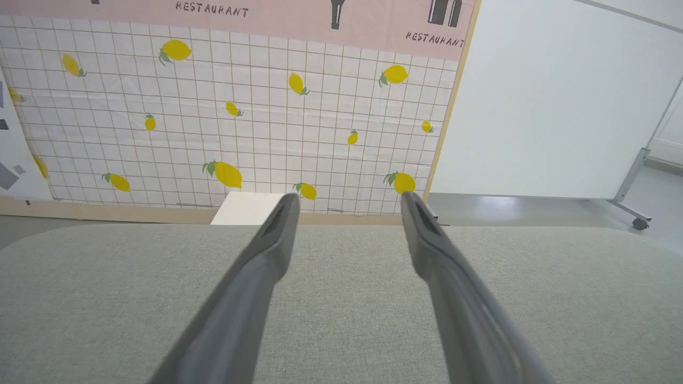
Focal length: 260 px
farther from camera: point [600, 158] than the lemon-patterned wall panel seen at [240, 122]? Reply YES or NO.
YES
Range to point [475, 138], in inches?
41.5 inches
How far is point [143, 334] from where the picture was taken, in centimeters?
21.8 centimeters
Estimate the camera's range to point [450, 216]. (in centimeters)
111.7 centimeters
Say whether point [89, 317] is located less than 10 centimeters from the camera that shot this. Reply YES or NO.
NO
